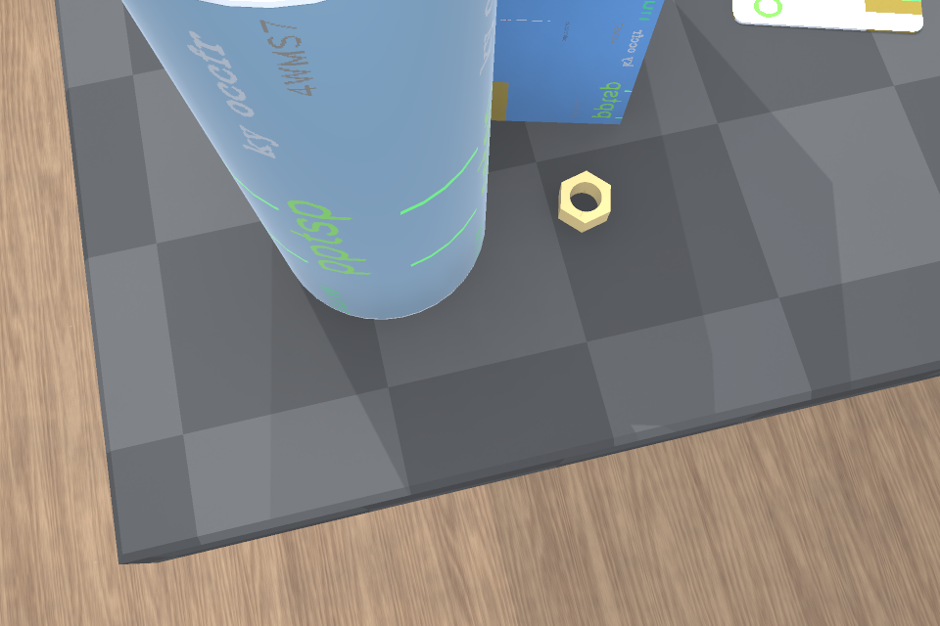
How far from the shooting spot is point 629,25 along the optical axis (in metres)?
0.185

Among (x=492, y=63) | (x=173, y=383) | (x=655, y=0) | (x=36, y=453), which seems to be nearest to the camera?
(x=492, y=63)

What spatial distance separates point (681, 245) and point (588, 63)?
0.054m

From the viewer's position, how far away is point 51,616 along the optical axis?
1.069m

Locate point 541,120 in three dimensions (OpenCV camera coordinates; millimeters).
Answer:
(20, -53, 227)

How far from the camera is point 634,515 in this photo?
1105 mm

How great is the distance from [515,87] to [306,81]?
4.59 inches

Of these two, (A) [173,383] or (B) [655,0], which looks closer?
(B) [655,0]

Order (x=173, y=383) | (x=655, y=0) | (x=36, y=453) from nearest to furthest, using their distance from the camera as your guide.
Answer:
(x=655, y=0), (x=173, y=383), (x=36, y=453)

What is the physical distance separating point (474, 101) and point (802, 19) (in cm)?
14.9

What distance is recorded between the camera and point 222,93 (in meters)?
0.109

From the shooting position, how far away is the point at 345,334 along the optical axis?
212mm

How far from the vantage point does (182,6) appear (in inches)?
3.58

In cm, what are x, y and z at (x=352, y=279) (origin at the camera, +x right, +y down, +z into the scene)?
(-2.5, -0.7, 17.8)

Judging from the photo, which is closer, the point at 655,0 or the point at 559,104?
the point at 655,0

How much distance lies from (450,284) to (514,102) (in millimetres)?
53

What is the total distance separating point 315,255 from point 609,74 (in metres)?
0.089

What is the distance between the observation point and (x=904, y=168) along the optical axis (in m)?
0.225

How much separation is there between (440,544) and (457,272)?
94.9cm

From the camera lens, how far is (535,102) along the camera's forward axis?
21.8 cm

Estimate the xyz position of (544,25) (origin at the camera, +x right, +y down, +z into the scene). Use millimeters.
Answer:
(17, -64, 186)

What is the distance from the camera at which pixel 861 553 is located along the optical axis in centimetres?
109.3

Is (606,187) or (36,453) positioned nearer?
(606,187)
